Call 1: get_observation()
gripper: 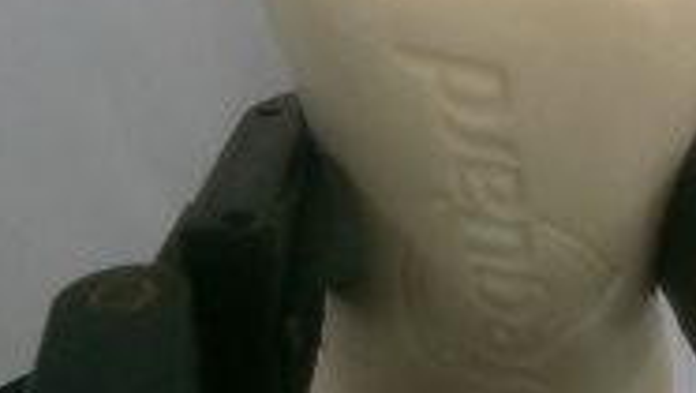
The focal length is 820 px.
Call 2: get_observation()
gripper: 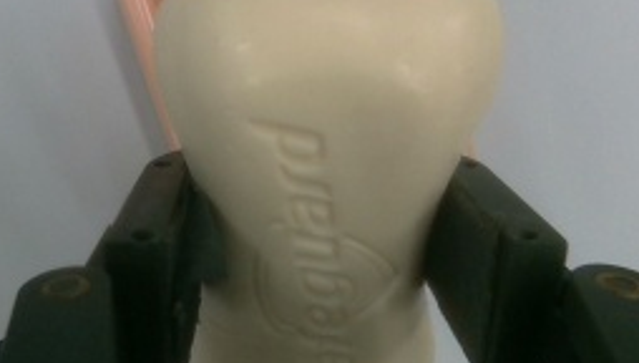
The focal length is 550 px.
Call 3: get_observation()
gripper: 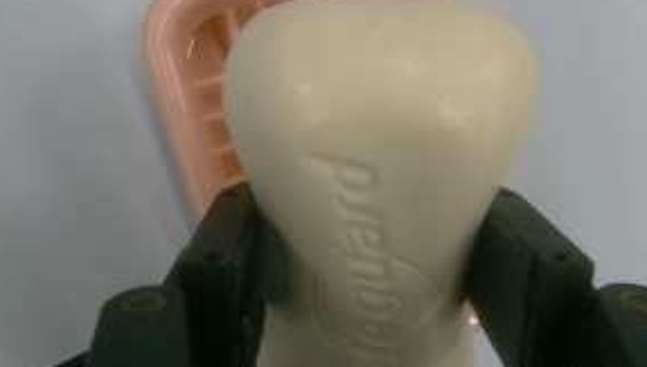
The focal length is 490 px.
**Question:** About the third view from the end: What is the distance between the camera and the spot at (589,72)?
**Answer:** I'd estimate 7.4 centimetres.

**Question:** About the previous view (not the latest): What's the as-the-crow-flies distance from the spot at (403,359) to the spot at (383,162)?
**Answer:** I'd say 3.8 centimetres.

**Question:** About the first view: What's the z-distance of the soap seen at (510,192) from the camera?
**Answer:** 8.2 centimetres.

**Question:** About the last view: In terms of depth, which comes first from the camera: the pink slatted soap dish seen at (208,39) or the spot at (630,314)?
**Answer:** The spot at (630,314) is nearer the lens.

